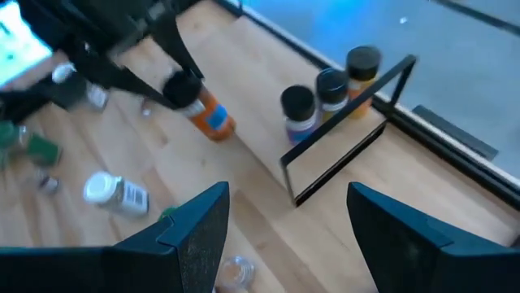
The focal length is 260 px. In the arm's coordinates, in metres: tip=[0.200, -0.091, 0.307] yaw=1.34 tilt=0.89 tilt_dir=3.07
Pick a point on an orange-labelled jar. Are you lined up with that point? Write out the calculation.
Orange-labelled jar: pixel (184, 90)
Spot straight below the gripper: (312, 266)
Error right in the image ≈ -0.122 m
Error up in the image ≈ 0.160 m
Image right, in the arm's axes = (cos(yaw), sin(yaw)) = (cos(1.34), sin(1.34)) = (0.229, 0.973)
Image up, in the arm's axes = (-sin(yaw), cos(yaw)) = (-0.973, 0.229)
Move = error right * image right + error up * image up = -0.122 * (0.229, 0.973) + 0.160 * (-0.973, 0.229) = (-0.184, -0.082) m
Target = tip + move = (0.200, -0.091) + (-0.184, -0.082) = (0.016, -0.173) m
Distance to move = sqrt((-0.184)^2 + (-0.082)^2) = 0.201 m
Lined up (within 0.02 m)? 0.201 >= 0.02, so no
